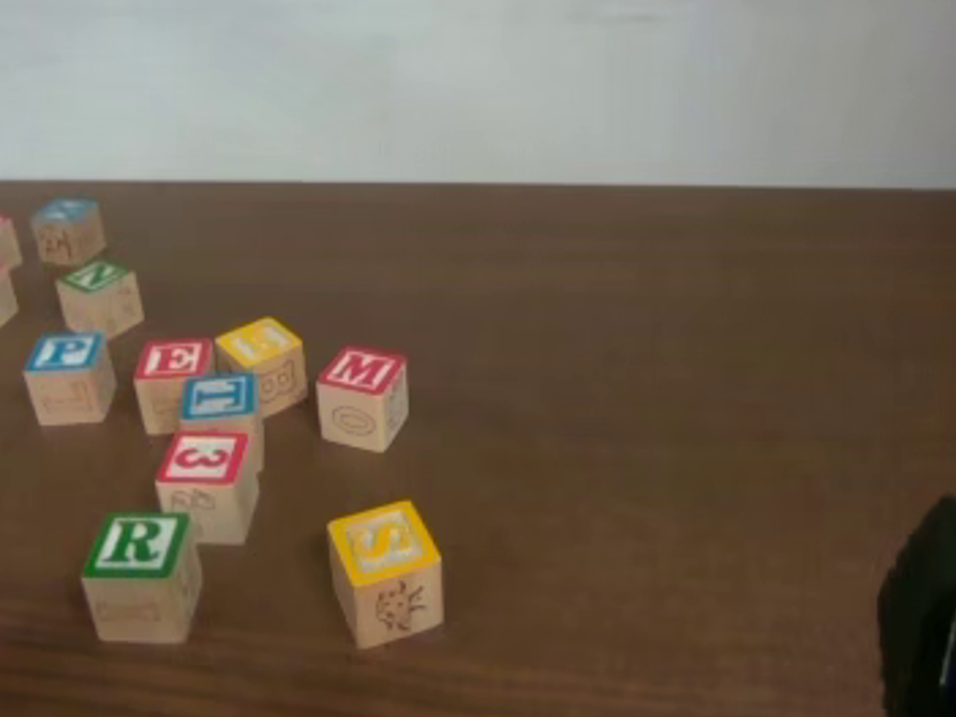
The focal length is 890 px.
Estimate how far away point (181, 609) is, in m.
0.296
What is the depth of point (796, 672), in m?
0.278
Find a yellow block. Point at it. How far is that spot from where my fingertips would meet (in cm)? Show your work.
Where the fingertips would meet: pixel (379, 606), depth ~ 9.5 cm
Yellow block: pixel (385, 546), depth ~ 29.2 cm
Ahead = object depth - fingertip depth = 29.2 - 9.5 = 19.7 cm
Right of the fingertips ~ 0.1 cm
Down from the fingertips ~ 5.3 cm
Distance = sqrt(ahead**2 + right**2 + down**2) = sqrt(19.7**2 + 0.1**2 + 5.3**2) = 20.4 cm
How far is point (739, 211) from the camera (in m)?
0.573
